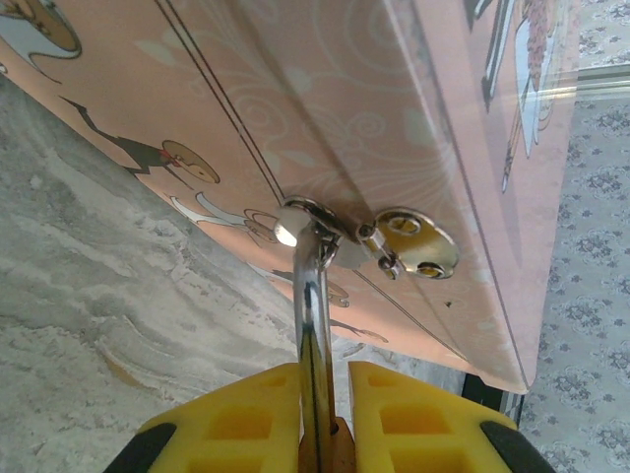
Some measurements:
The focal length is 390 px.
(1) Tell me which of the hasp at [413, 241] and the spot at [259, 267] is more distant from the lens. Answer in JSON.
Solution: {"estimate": "spot at [259, 267]"}
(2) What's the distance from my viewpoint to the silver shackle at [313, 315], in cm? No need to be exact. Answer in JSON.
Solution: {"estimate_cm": 7}
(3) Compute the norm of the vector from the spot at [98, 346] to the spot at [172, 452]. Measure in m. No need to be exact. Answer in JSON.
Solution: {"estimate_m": 0.06}
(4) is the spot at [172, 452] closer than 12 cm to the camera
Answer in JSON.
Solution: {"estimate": true}
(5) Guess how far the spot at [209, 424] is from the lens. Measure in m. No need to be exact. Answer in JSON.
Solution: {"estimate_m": 0.07}
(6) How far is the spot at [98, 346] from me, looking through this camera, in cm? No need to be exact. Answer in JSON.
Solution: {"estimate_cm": 11}
